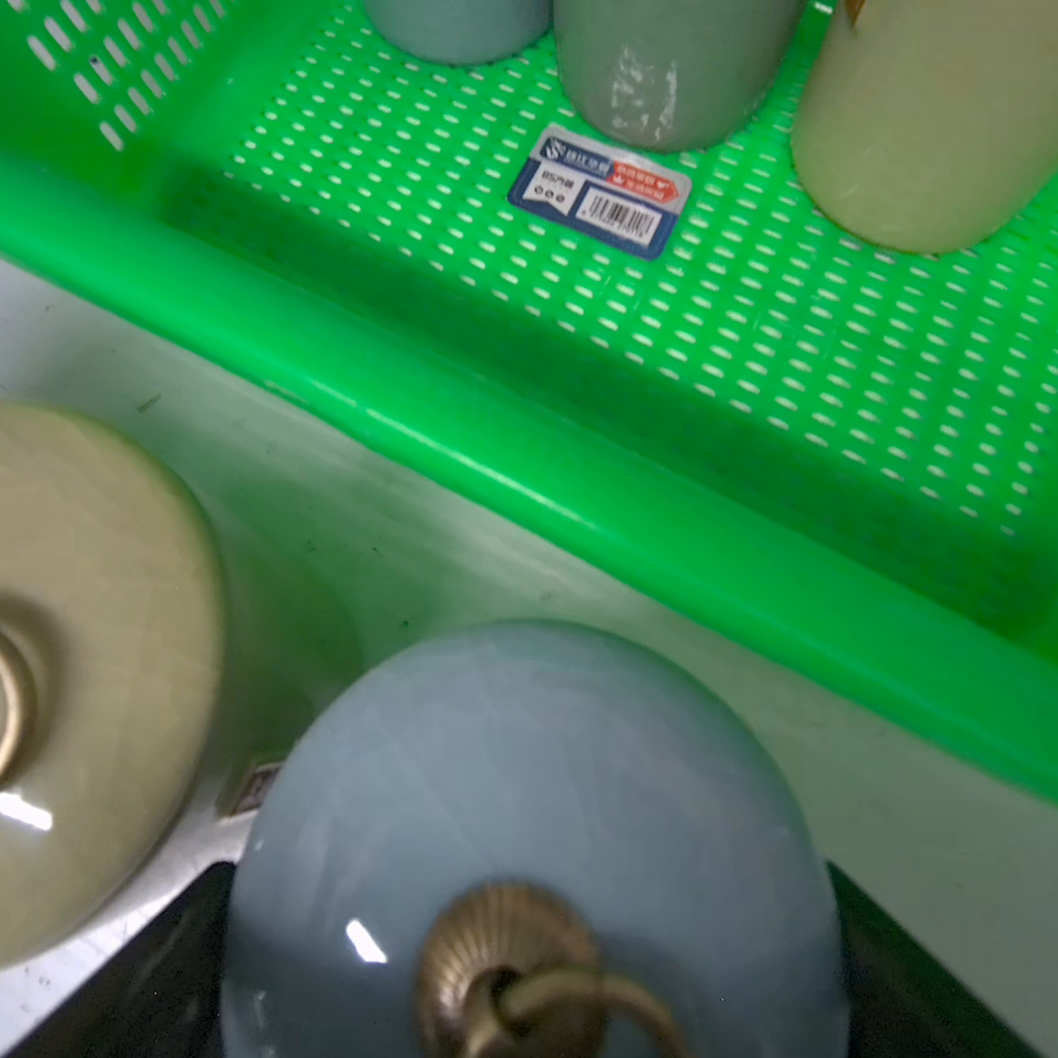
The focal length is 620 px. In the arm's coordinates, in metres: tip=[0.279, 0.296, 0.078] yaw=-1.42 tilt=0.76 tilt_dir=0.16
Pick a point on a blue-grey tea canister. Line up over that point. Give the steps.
Blue-grey tea canister: at (526, 806)
Spot straight below the gripper: (516, 892)
Gap right in the image ≈ 0.001 m
Gap up in the image ≈ 0.015 m
Image right, in the arm's axes = (cos(yaw), sin(yaw)) = (cos(-1.42), sin(-1.42)) = (0.150, -0.989)
Image up, in the arm's axes = (-sin(yaw), cos(yaw)) = (0.989, 0.150)
Move = gap right · image right + gap up · image up = 0.001 · (0.150, -0.989) + 0.015 · (0.989, 0.150) = (0.015, 0.001) m
Goal = tip + move = (0.279, 0.296) + (0.015, 0.001) = (0.294, 0.297) m
Length of the move = √(0.015² + 0.001²) = 0.015 m
Lined up to begin with (within 0.02 m)? 0.015 < 0.02, so yes
